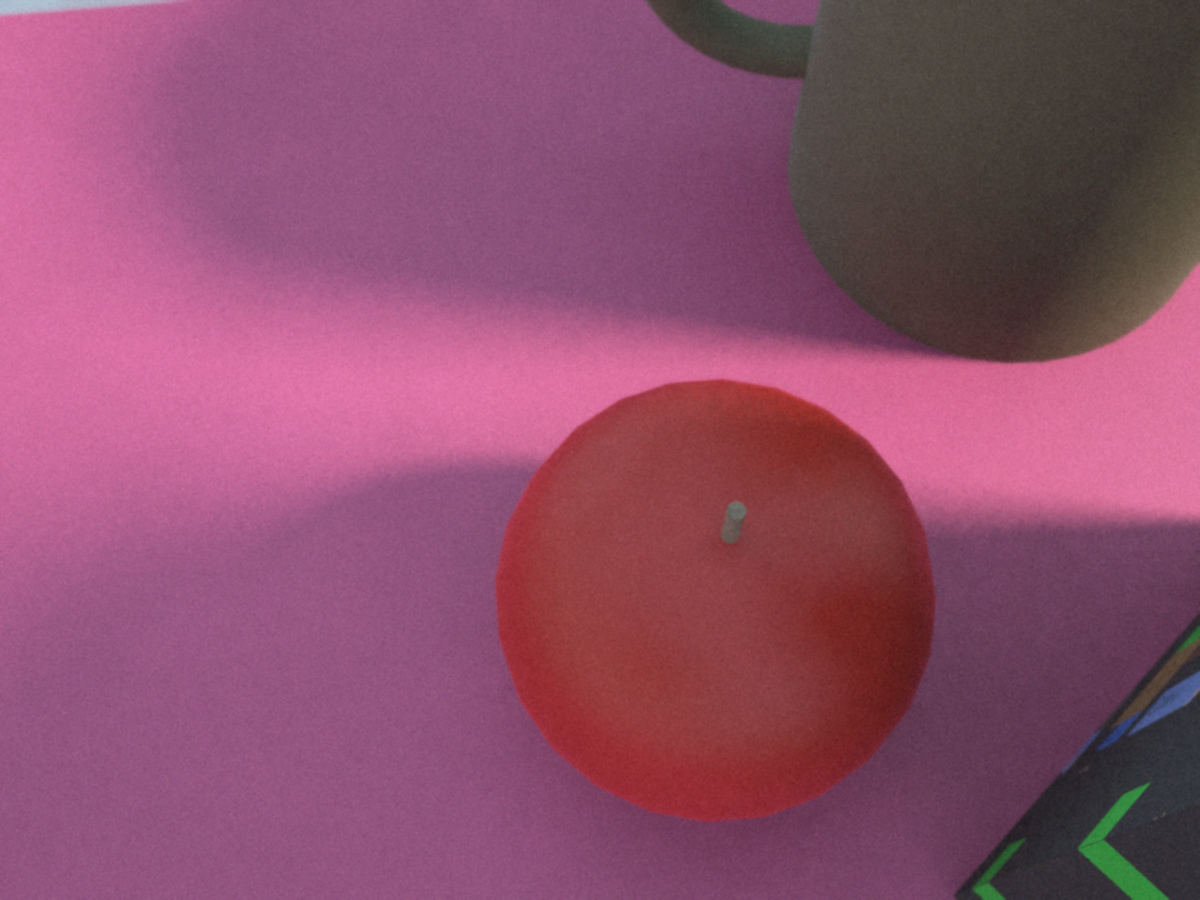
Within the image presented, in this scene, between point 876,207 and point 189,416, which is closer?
point 876,207

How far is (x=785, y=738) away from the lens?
0.205 metres

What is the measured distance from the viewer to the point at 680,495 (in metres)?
0.207

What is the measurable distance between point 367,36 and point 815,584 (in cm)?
16.7

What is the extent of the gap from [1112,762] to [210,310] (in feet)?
0.589

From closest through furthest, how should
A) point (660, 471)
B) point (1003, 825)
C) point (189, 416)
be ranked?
1. point (660, 471)
2. point (1003, 825)
3. point (189, 416)

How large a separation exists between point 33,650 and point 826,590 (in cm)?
14.4

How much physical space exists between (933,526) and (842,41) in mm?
88

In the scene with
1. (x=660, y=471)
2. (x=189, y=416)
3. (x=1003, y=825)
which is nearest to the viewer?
(x=660, y=471)

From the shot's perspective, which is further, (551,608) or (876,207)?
(876,207)

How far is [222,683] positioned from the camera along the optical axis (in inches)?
10.22

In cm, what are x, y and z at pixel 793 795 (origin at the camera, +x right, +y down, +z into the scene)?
(2.8, 5.0, 21.6)

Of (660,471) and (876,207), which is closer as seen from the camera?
(660,471)

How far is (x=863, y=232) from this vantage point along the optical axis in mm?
266

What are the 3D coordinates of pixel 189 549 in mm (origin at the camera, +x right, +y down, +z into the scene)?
(-74, 18, 269)

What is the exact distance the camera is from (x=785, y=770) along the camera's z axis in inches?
8.23

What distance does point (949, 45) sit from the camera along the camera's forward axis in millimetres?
212

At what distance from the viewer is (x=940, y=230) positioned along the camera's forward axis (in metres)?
0.248

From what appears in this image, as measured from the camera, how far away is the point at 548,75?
306 mm

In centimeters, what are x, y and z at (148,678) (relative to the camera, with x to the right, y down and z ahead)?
(-7.9, 4.0, 26.0)

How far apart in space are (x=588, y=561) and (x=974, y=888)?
3.31 inches

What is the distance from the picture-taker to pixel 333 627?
0.864 feet

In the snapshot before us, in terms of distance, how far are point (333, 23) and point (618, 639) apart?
0.547 feet
